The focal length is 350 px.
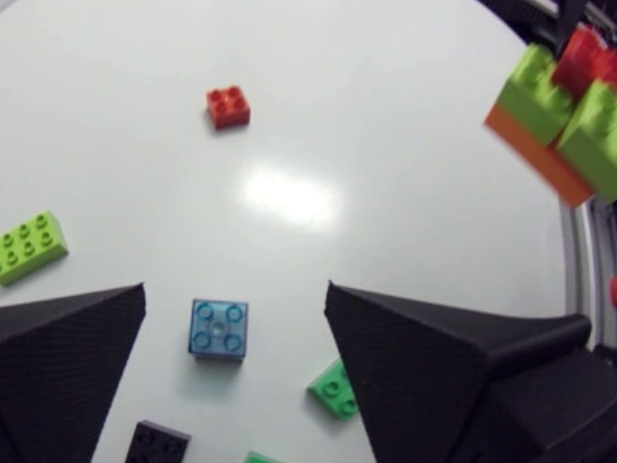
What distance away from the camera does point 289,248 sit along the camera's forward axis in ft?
0.827

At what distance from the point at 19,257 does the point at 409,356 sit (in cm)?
24.7

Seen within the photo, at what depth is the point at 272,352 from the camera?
21.8 centimetres

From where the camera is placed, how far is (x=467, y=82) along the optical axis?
0.401 meters

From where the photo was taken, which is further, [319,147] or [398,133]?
[398,133]

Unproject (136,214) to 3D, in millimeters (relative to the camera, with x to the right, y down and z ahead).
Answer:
(-127, -11, 238)

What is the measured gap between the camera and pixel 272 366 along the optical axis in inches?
8.41

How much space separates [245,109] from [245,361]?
199 mm

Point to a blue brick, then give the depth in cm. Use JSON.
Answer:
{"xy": [220, 330], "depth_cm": 18.1}

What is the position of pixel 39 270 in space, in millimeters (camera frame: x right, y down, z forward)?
(-193, 33, 201)

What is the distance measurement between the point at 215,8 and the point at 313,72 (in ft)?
0.572

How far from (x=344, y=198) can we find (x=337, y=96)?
0.393 ft

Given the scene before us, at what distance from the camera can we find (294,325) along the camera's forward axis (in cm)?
22.8

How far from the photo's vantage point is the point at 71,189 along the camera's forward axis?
23.4 centimetres

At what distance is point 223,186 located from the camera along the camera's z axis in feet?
0.865

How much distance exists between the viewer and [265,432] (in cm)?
19.4

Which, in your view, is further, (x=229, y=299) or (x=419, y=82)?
(x=419, y=82)

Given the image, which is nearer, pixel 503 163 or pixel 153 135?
pixel 153 135
